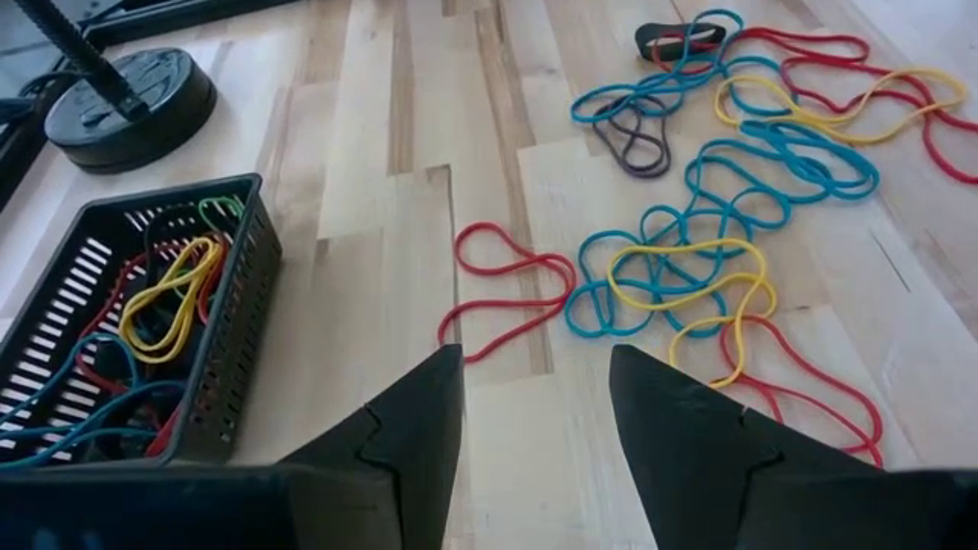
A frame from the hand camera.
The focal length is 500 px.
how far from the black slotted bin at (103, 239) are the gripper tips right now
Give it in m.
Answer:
0.293
